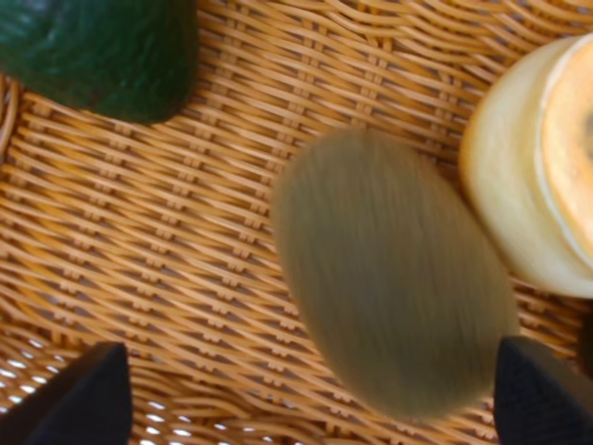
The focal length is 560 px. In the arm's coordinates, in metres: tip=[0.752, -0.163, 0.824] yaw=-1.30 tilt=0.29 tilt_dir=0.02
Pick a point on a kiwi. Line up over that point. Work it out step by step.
Kiwi: at (398, 282)
Going straight down, the gripper lands at: (293, 297)
Error right in the picture ≈ 0.020 m
Error up in the picture ≈ 0.016 m
Picture right, in the arm's axes = (cos(yaw), sin(yaw)) = (cos(-1.30), sin(-1.30)) = (0.267, -0.964)
Picture up, in the arm's axes = (-sin(yaw), cos(yaw)) = (0.964, 0.267)
Move = error right × picture right + error up × picture up = 0.020 × (0.267, -0.964) + 0.016 × (0.964, 0.267) = (0.021, -0.015) m
New position = tip + move = (0.752, -0.163) + (0.021, -0.015) = (0.773, -0.178) m
Distance to move = √(0.021² + (-0.015)²) = 0.026 m
Already lined up (within 0.02 m)? 0.026 ≥ 0.02, so no
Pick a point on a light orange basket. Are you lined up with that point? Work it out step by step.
Light orange basket: at (136, 243)
Going straight down, the gripper lands at: (293, 297)
Error right in the picture ≈ -0.052 m
Error up in the picture ≈ 0.018 m
Picture right, in the arm's axes = (cos(yaw), sin(yaw)) = (cos(-1.30), sin(-1.30)) = (0.267, -0.964)
Picture up, in the arm's axes = (-sin(yaw), cos(yaw)) = (0.964, 0.267)
Move = error right × picture right + error up × picture up = -0.052 × (0.267, -0.964) + 0.018 × (0.964, 0.267) = (0.003, 0.055) m
New position = tip + move = (0.752, -0.163) + (0.003, 0.055) = (0.755, -0.108) m
Distance to move = √(0.003² + 0.055²) = 0.055 m
Lined up (within 0.02 m)? 0.055 ≥ 0.02, so no
